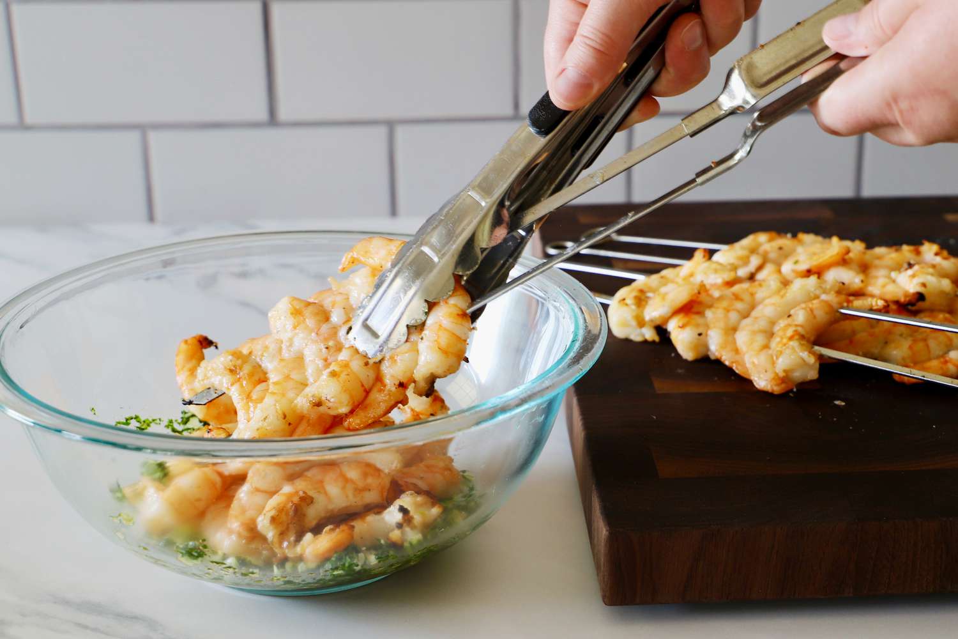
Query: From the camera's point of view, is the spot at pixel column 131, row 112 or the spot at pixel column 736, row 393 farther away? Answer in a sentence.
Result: Of the two, the spot at pixel column 736, row 393 and the spot at pixel column 131, row 112, the farther is the spot at pixel column 131, row 112.
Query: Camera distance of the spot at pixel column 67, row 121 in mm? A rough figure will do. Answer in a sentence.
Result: From the lens, the spot at pixel column 67, row 121 is about 1059 mm away.
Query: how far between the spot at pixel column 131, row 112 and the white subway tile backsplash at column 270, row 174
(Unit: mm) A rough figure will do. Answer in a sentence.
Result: The spot at pixel column 131, row 112 and the white subway tile backsplash at column 270, row 174 are 105 mm apart.
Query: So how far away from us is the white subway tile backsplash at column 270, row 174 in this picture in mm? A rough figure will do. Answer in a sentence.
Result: From the viewpoint of this photo, the white subway tile backsplash at column 270, row 174 is 1071 mm away.
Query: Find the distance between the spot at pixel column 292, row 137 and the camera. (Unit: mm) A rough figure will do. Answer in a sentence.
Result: The spot at pixel column 292, row 137 lies at roughly 1061 mm from the camera.
